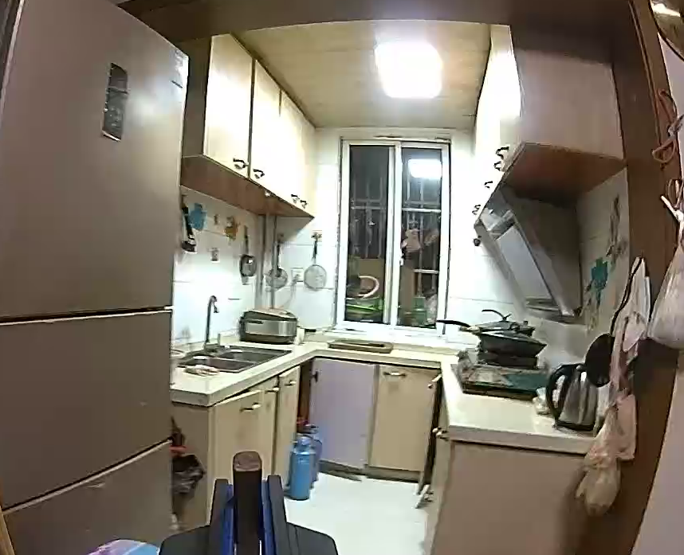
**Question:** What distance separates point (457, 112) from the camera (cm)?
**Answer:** about 302 centimeters

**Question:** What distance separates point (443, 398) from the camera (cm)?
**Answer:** about 197 centimeters

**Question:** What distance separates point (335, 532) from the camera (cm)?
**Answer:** about 216 centimeters

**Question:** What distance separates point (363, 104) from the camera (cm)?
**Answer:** about 305 centimeters

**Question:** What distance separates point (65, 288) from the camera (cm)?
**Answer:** about 82 centimeters

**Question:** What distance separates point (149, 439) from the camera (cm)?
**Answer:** about 108 centimeters

